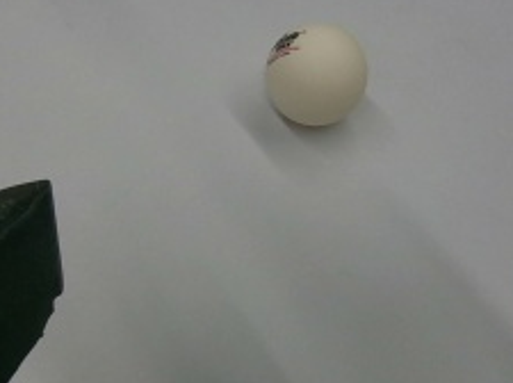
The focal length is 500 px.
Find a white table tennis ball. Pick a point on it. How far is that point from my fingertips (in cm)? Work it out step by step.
Where the fingertips would meet: at (296, 197), depth ≈ 11.2 cm
White table tennis ball: at (315, 71), depth ≈ 17.8 cm
Ahead = object depth - fingertip depth = 17.8 - 11.2 = 6.6 cm
Right of the fingertips ≈ 1.2 cm
Down from the fingertips ≈ -4.1 cm
Total distance = sqrt(ahead^2 + right^2 + down^2) = sqrt(6.6^2 + 1.2^2 + (-4.1)^2) = 7.9 cm
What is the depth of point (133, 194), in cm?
17.7
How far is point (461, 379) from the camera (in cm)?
15.4
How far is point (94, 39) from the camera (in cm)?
21.8
